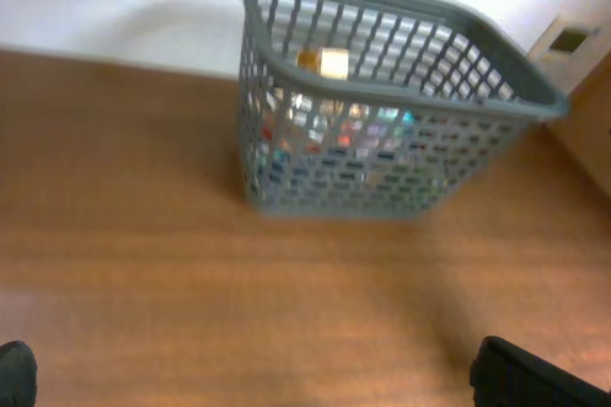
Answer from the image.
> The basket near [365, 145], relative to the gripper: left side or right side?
Right.
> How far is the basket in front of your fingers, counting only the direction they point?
42.9cm.
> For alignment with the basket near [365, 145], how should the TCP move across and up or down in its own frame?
Right: 11.8cm, down: 6.4cm.
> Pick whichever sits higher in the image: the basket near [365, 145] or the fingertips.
The basket near [365, 145].
